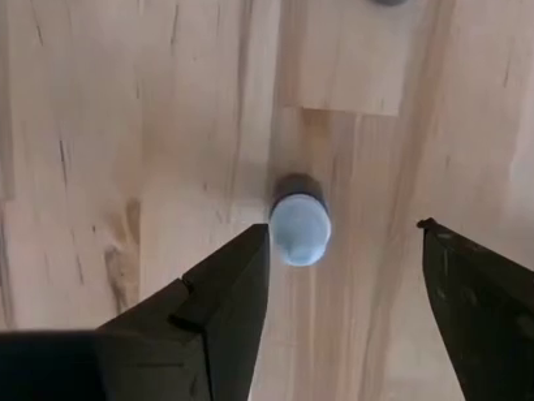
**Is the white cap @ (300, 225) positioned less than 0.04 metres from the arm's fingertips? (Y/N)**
Y.

